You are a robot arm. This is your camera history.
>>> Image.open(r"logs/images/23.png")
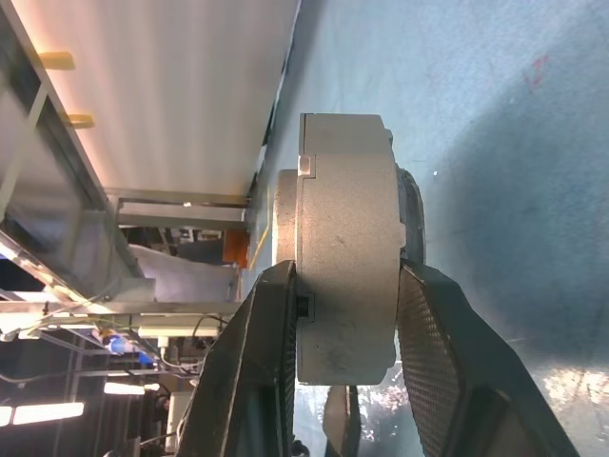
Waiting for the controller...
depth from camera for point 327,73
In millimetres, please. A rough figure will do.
422 mm

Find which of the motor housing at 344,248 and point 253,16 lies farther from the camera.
Point 253,16

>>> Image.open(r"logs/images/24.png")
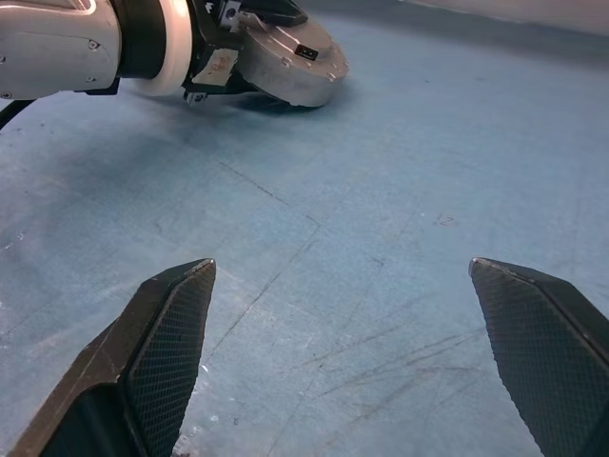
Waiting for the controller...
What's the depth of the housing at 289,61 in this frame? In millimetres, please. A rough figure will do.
247 mm

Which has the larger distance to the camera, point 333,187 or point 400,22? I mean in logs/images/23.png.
Point 400,22

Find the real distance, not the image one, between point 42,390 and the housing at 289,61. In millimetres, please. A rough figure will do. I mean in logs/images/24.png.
221 mm

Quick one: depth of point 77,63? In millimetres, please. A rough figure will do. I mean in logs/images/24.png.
183 mm

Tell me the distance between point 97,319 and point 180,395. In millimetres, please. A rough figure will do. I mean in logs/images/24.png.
102 mm

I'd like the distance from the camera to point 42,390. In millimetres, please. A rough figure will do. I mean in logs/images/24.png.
136 mm

